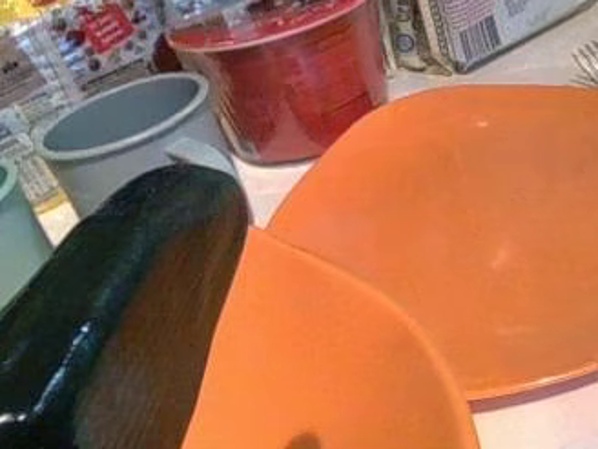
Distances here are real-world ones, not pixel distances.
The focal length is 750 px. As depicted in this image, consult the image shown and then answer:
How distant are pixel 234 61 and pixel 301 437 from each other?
0.755 ft

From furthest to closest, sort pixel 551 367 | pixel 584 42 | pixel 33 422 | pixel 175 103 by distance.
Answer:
pixel 584 42 > pixel 175 103 > pixel 551 367 > pixel 33 422

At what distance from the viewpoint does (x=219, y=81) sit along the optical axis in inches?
16.25

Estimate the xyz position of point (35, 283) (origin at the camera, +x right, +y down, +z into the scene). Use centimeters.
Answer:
(-2.4, 0.5, 7.4)

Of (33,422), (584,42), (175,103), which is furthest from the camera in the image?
(584,42)

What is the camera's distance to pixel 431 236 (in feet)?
1.071

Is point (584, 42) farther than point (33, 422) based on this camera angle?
Yes

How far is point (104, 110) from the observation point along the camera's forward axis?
38.6 centimetres

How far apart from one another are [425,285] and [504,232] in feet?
0.149

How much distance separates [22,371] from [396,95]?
1.398 feet

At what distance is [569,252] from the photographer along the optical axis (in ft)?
0.938

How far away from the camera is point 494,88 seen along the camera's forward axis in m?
0.402

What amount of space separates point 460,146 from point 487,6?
126mm

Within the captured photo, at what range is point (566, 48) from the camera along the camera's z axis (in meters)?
0.450

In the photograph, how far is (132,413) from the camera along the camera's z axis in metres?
0.074

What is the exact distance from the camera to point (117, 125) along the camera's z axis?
0.384 m

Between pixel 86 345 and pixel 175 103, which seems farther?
pixel 175 103

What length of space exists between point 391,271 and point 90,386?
0.824 feet

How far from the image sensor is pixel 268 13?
418mm

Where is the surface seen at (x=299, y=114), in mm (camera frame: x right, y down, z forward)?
(1, -62, 416)

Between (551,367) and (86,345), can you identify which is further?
(551,367)

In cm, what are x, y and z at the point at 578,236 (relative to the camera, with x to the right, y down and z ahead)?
(11.4, 0.6, 29.3)

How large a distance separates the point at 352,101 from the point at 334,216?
9.6cm
